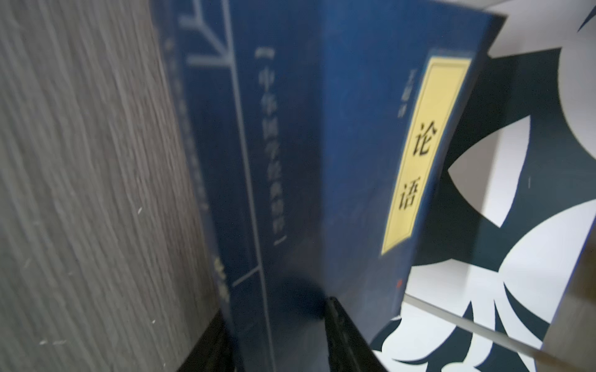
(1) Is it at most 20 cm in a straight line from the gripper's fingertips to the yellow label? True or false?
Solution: True
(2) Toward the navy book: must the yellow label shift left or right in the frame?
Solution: left
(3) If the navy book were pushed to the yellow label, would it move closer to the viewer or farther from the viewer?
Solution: farther
